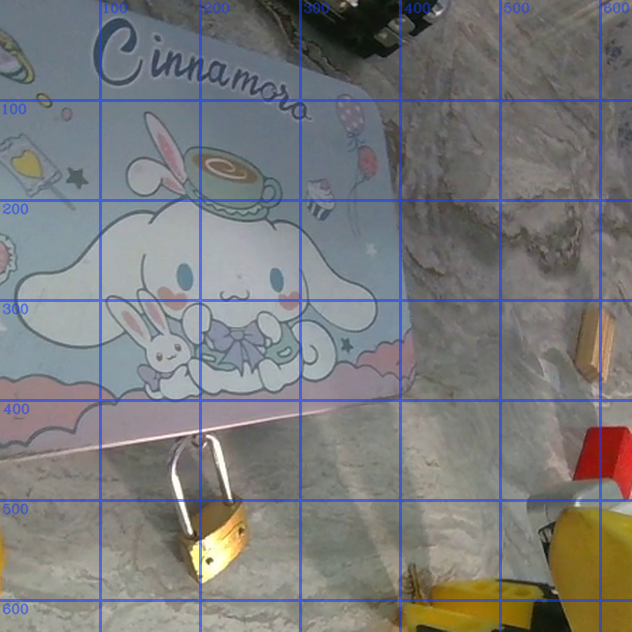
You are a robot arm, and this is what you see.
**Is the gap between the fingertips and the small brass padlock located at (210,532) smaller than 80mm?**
no

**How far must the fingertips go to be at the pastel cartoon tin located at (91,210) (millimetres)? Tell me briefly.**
The pastel cartoon tin located at (91,210) is 102mm away.

